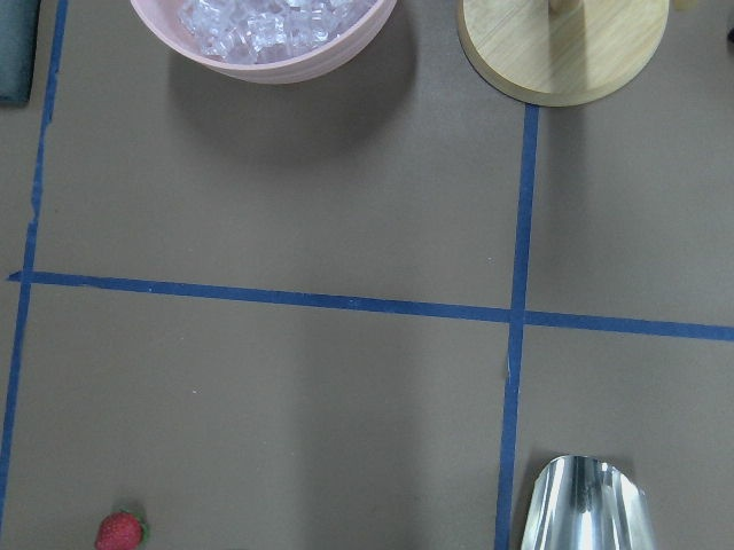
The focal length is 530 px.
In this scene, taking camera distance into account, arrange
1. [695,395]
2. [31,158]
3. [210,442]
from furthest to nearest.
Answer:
[31,158], [210,442], [695,395]

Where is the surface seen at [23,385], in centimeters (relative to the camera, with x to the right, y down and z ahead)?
(-28.6, 9.3, 43.9)

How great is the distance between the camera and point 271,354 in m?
0.41

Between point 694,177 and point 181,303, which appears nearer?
point 694,177

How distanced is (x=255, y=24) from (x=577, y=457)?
38.3 cm

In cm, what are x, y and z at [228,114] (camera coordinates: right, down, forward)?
(-11.3, -12.9, 42.9)

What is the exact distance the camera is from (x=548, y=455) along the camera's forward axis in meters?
0.38

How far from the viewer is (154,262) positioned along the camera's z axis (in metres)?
0.43

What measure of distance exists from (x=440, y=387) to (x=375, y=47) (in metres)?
0.27

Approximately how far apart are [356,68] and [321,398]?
10.15 inches

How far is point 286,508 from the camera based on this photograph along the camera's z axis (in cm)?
40.1

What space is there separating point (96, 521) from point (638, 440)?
41.6 cm

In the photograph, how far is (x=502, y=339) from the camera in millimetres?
387

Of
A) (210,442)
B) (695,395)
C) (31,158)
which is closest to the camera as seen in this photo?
(695,395)

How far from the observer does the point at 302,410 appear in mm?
405

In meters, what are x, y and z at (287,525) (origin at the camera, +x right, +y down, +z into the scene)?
(-0.061, 0.191, 0.400)

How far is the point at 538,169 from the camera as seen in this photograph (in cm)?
39.2

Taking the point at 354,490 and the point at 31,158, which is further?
the point at 31,158

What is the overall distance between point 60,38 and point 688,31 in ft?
1.66

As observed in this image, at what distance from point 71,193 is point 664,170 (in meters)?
0.47

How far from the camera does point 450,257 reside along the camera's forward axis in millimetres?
397

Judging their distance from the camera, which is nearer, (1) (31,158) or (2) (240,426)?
(2) (240,426)

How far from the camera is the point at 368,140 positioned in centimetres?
41.1
